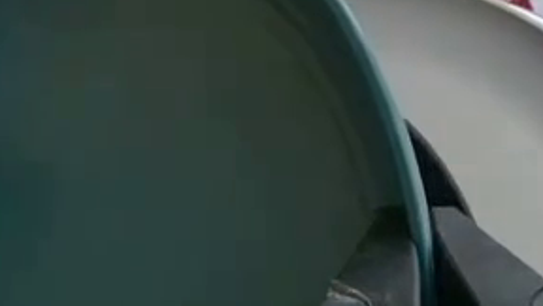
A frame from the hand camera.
(1) Quick one: depth of the point at (51, 118)?
[a] 34.9 centimeters
[b] 16.6 centimeters
Solution: [b]
(2) In this picture, how far from the camera is the point at (444, 10)?
[a] 18.5 centimeters
[b] 26.2 centimeters
Solution: [b]
(3) What's the z-distance of the point at (344, 184) from the camera?
[a] 4.4 centimeters
[b] 12.2 centimeters
[c] 20.3 centimeters
[d] 7.4 centimeters
Solution: [b]
(4) How far from the camera would you say the point at (148, 278) is?
[a] 9.4 centimeters
[b] 15.1 centimeters
Solution: [b]
(5) Give me the depth of the point at (283, 235).
[a] 13.1 centimeters
[b] 27.4 centimeters
Solution: [a]
(6) For the log: distance between the point at (78, 170) and the point at (183, 72)?
[a] 4.0 centimeters
[b] 2.9 centimeters
[c] 2.0 centimeters
Solution: [a]
